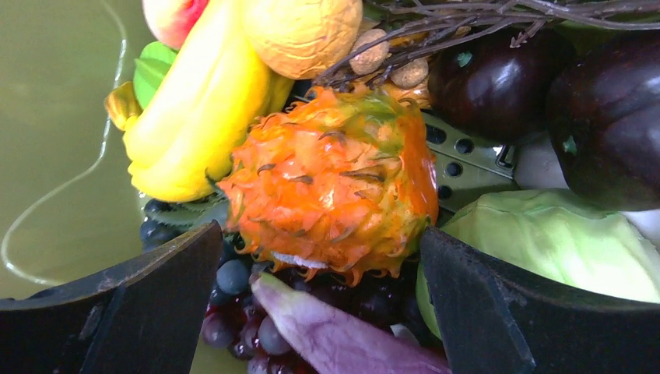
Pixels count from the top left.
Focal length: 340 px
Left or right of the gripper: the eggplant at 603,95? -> Right
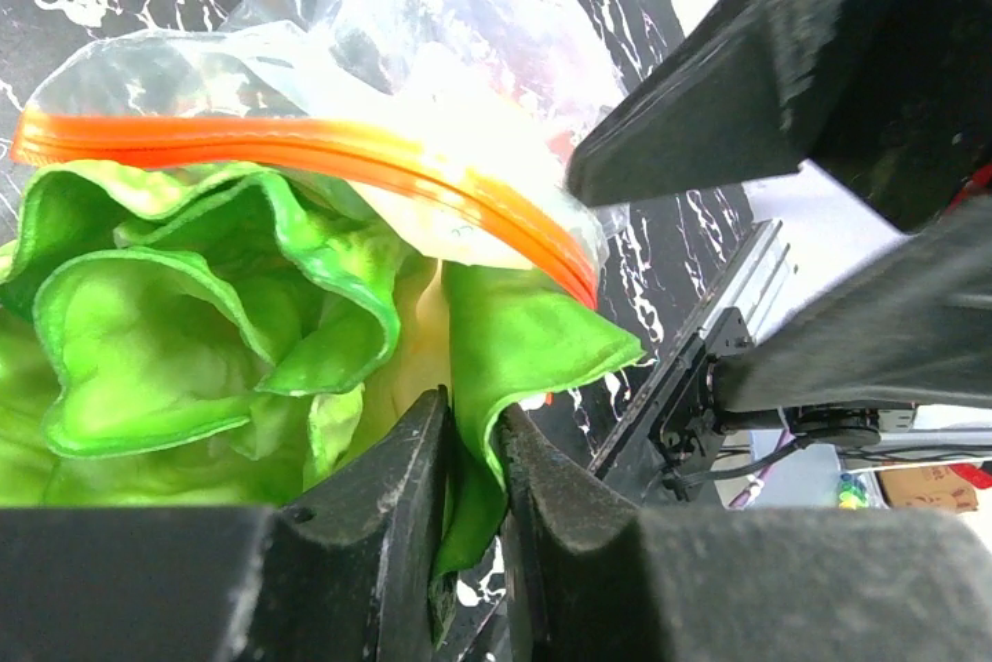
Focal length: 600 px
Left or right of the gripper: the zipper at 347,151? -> Left
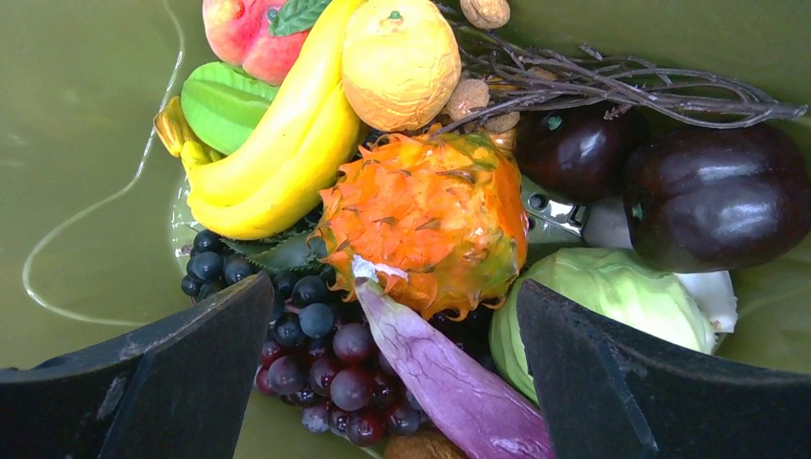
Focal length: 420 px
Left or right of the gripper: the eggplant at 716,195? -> Right
